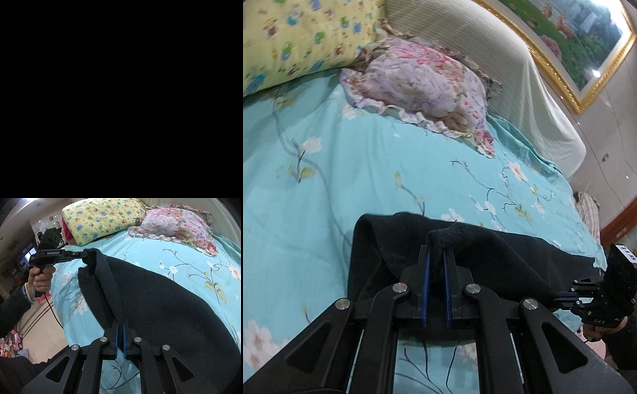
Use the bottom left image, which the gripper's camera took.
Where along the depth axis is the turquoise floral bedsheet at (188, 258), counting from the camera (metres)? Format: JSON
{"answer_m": 0.223}
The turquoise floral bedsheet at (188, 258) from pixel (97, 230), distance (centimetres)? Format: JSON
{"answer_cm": 44.8}
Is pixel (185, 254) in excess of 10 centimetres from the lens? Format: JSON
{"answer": true}
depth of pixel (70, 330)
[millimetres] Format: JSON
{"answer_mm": 187}
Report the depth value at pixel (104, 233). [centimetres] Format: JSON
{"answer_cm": 43.5}
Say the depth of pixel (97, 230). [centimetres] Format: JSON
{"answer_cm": 39.4}
